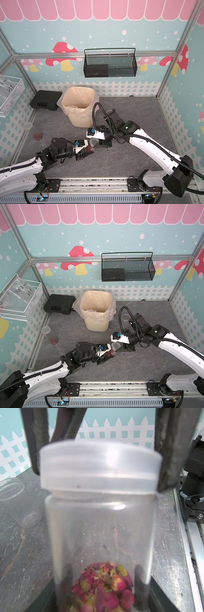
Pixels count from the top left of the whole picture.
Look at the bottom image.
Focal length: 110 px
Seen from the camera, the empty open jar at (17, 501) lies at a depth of 0.278 m.
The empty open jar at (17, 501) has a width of 0.065 m.
